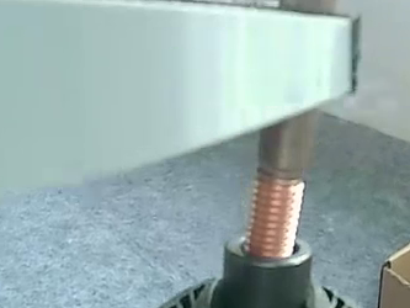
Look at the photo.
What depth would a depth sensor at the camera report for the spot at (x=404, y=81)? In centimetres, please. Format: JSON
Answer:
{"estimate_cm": 53.0}
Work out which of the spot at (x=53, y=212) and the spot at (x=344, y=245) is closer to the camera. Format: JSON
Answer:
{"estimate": "spot at (x=344, y=245)"}
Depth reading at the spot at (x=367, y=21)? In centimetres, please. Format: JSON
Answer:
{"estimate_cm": 54.9}
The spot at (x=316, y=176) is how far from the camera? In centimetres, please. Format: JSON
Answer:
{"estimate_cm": 48.0}
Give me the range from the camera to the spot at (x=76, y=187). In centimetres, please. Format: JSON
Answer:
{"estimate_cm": 48.5}
